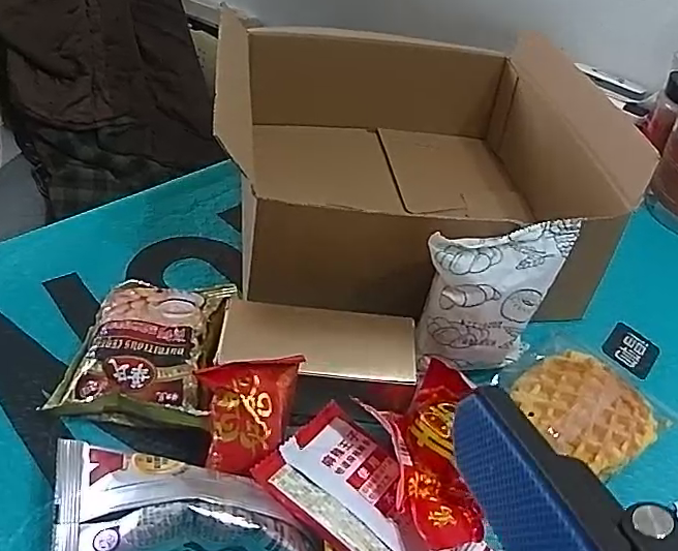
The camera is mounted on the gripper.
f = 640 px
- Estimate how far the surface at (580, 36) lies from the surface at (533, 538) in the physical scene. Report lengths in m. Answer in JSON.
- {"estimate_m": 0.726}
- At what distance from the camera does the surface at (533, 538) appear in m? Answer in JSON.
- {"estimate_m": 0.087}
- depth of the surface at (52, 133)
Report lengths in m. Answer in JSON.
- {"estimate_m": 0.801}
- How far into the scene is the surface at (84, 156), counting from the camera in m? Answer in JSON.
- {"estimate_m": 0.836}
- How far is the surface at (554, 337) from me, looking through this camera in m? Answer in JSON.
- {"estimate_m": 0.395}
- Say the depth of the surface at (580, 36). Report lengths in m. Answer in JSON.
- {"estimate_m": 0.686}
